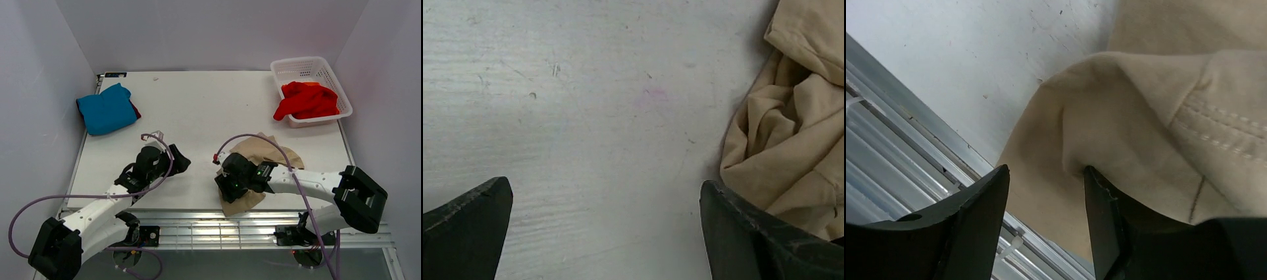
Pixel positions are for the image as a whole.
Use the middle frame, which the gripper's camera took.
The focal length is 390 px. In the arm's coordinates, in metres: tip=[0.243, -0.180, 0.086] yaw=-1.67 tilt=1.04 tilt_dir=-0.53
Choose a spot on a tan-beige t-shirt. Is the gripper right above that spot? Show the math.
Tan-beige t-shirt: at (833, 121)
Where the gripper would land: (528, 177)
Gap right in the image ≈ 0.197 m
Gap up in the image ≈ 0.035 m
Image right, in the arm's axes = (cos(yaw), sin(yaw)) = (cos(-1.67), sin(-1.67)) = (-0.099, -0.995)
Image up, in the arm's axes = (-sin(yaw), cos(yaw)) = (0.995, -0.099)
Move = gap right * image right + gap up * image up = 0.197 * (-0.099, -0.995) + 0.035 * (0.995, -0.099) = (0.015, -0.199) m
Goal = tip + move = (0.243, -0.180) + (0.015, -0.199) = (0.258, -0.379) m
Length of the move = sqrt(0.015^2 + (-0.199)^2) = 0.200 m
Lined up (within 0.02 m)? 0.200 >= 0.02, so no
